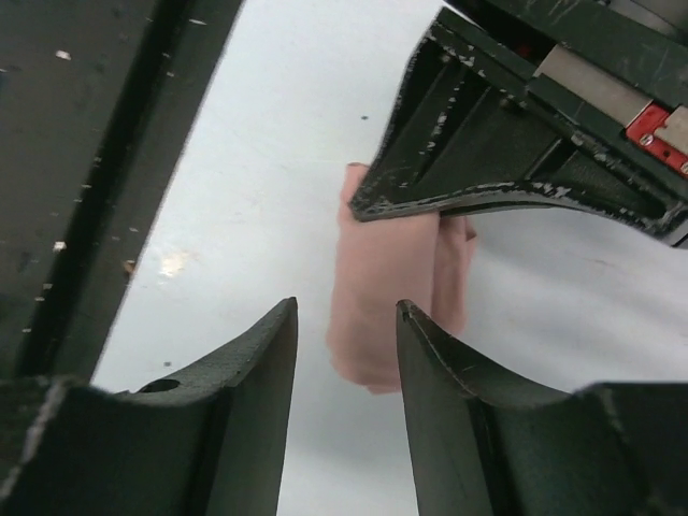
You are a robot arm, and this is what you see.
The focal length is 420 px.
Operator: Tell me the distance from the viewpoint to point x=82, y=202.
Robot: 20.4 cm
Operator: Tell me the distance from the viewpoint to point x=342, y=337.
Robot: 17.9 cm
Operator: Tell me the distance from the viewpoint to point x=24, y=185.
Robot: 19.9 cm
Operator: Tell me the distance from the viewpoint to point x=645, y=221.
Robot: 10.3 cm
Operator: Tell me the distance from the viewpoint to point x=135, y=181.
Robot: 22.2 cm
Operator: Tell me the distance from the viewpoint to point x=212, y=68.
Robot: 21.9 cm
